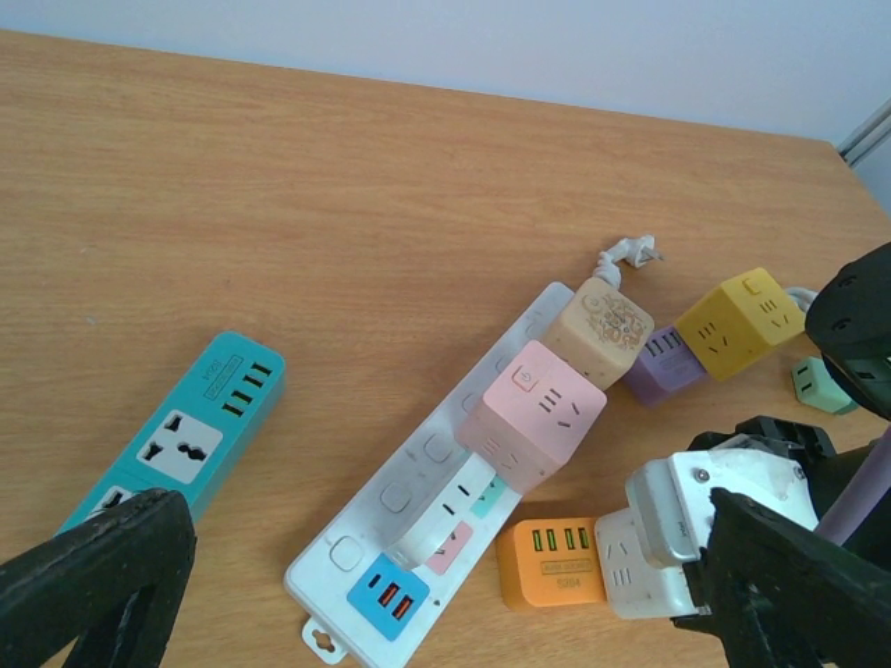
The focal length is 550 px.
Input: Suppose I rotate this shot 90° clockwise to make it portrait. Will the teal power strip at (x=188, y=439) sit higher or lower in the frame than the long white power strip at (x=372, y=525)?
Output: Higher
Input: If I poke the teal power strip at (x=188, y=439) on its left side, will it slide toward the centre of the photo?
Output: Yes
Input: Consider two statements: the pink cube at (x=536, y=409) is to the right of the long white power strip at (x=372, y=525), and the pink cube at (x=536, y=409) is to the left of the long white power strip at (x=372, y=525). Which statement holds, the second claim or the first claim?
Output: The first claim
